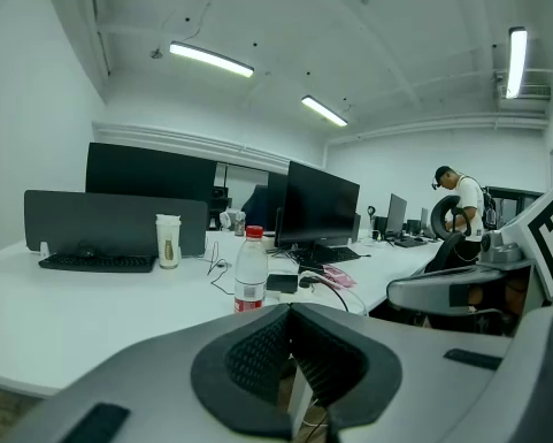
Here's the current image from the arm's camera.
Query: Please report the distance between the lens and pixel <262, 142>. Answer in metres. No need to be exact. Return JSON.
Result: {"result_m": 3.64}
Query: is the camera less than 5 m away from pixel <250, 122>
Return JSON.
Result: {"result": true}
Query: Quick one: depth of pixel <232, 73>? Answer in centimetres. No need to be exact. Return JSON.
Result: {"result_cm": 254}
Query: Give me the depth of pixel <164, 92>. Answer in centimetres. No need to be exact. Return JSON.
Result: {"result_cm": 243}
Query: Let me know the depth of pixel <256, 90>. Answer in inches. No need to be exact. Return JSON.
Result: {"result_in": 111}
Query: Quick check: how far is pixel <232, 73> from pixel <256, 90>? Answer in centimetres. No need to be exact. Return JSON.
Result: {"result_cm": 54}
